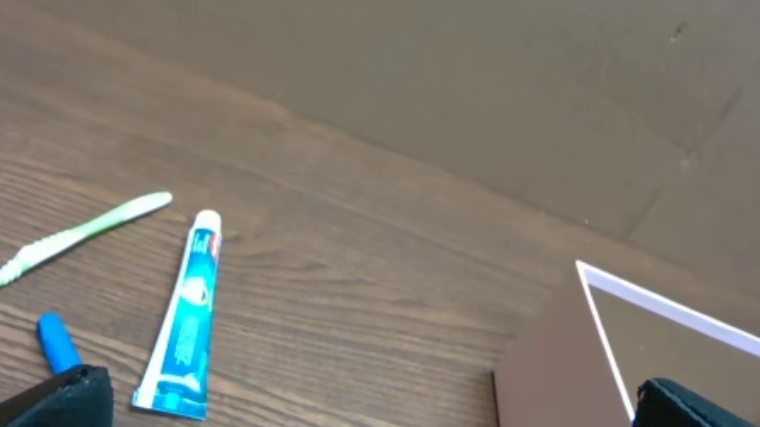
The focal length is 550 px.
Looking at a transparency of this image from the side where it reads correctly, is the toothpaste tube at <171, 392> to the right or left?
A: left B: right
A

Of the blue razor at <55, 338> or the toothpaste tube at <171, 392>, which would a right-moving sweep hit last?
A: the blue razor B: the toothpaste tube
B

